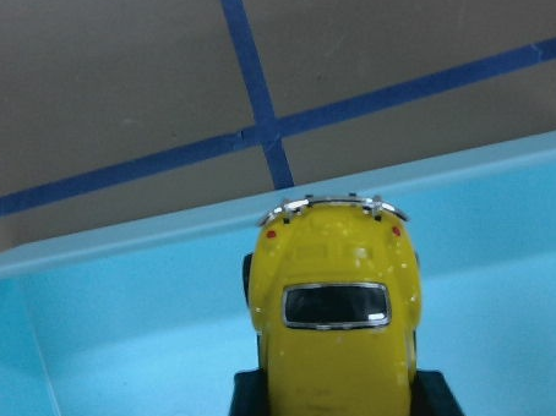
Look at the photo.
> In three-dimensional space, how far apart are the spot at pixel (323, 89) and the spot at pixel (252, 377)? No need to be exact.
16 centimeters.
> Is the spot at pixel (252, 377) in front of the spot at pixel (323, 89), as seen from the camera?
Yes.
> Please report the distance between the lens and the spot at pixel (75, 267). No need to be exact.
30 centimeters.
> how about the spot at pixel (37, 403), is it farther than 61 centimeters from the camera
No.
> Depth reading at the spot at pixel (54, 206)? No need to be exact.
29 centimeters.
